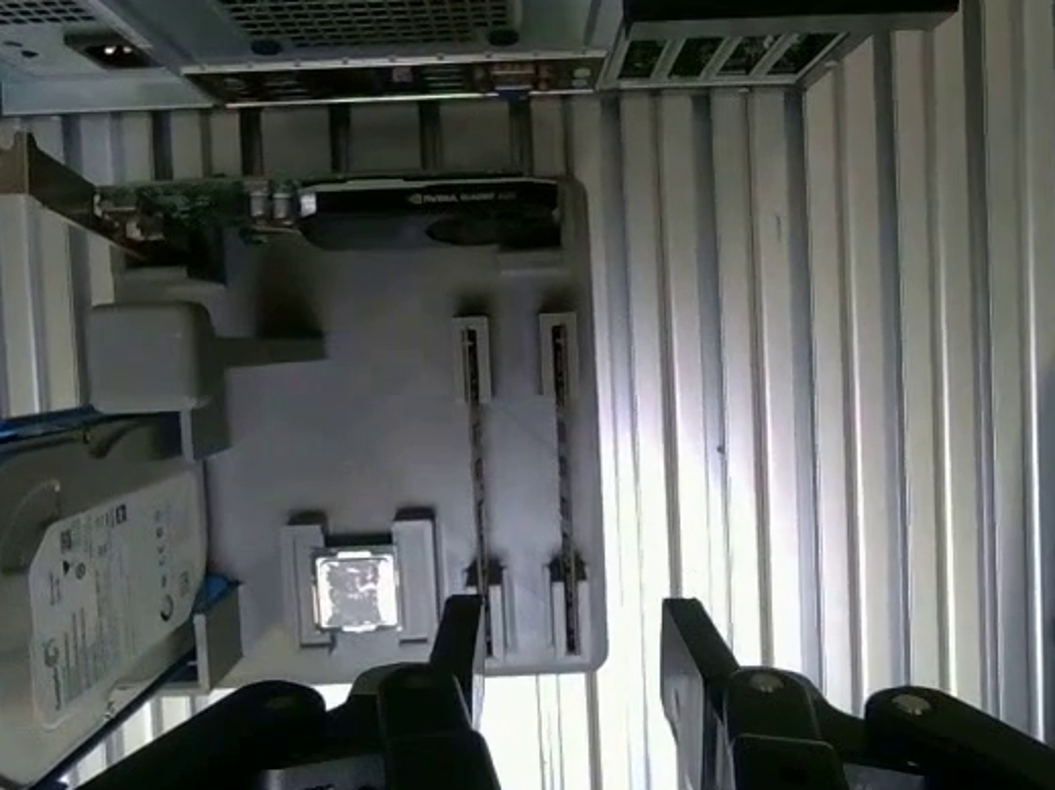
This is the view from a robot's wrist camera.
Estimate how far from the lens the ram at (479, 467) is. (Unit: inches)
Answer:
Somewhere near 13.6 in.
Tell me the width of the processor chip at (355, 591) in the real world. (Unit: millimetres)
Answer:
About 36 mm, judging by the image.
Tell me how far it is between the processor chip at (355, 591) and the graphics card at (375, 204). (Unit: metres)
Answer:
Around 0.166 m.
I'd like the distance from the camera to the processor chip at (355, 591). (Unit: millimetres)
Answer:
It's about 340 mm away.
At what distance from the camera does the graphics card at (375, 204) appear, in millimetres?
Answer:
It's about 271 mm away.
